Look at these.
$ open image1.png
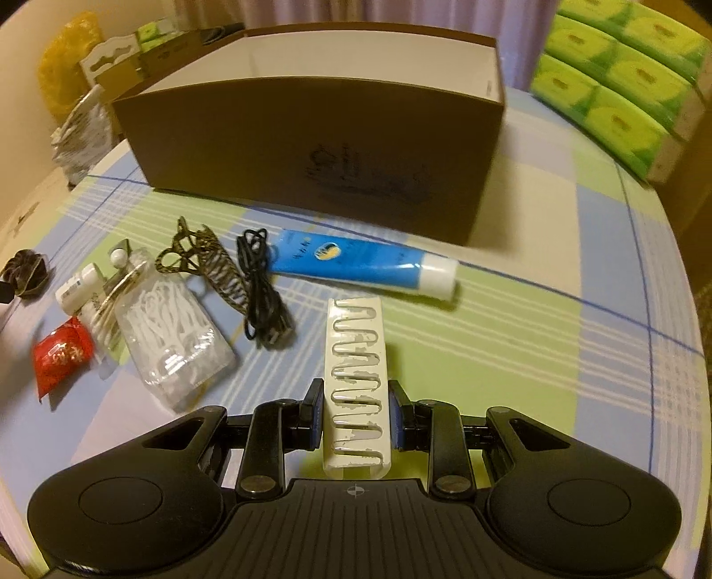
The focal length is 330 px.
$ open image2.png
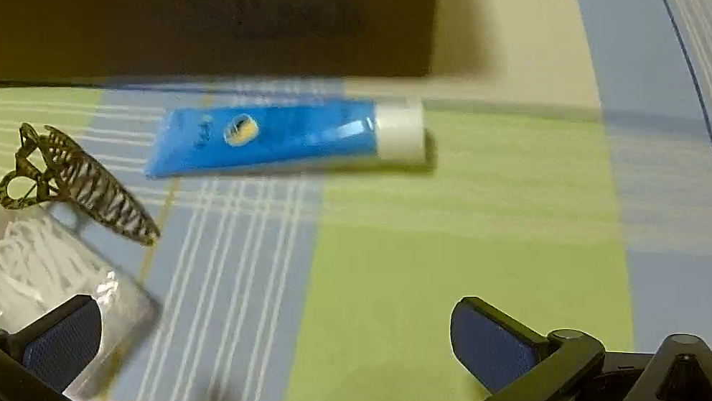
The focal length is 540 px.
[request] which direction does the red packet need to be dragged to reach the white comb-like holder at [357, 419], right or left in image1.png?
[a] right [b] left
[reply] a
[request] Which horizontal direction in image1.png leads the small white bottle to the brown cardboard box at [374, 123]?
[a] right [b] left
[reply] a
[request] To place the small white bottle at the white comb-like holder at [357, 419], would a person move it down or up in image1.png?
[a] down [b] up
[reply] a
